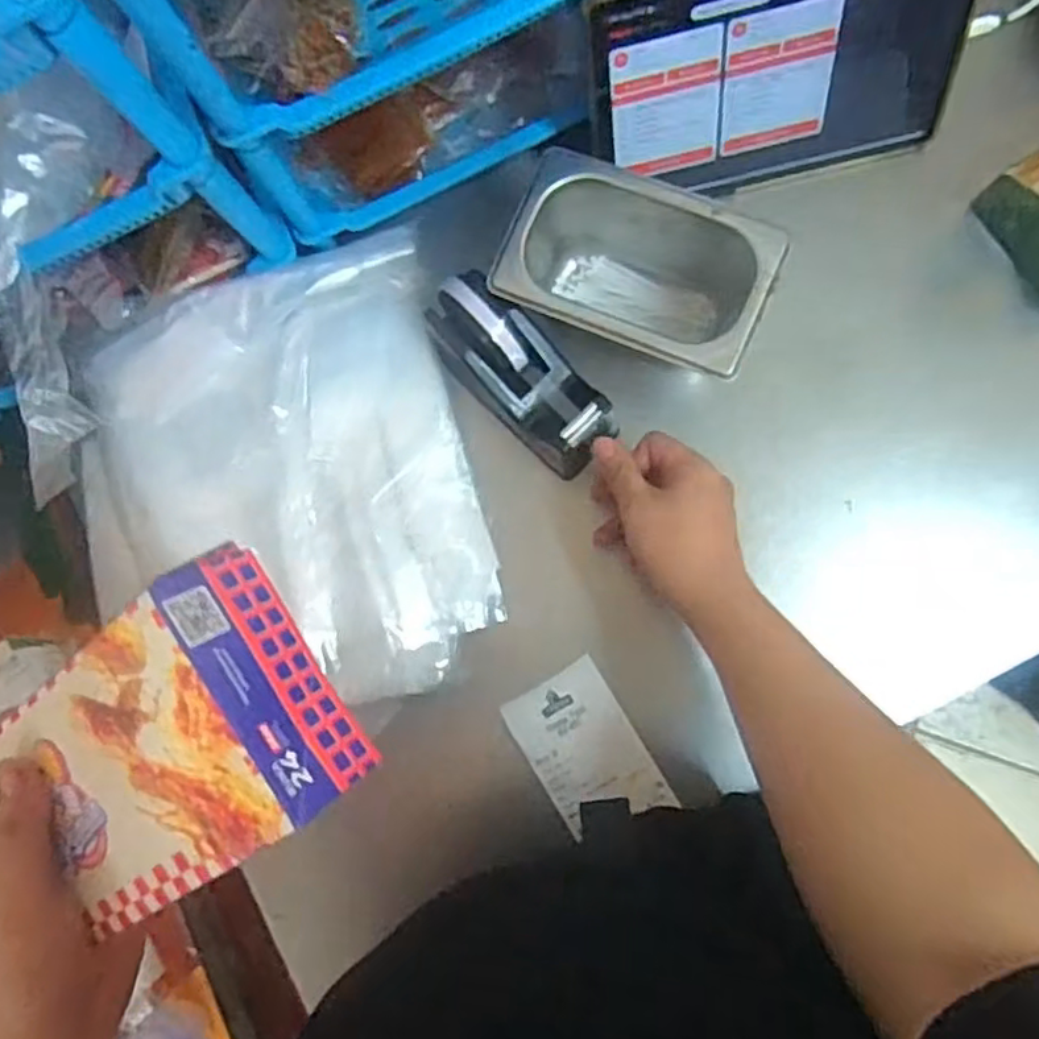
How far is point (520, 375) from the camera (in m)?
0.549
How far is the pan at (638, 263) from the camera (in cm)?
58.3
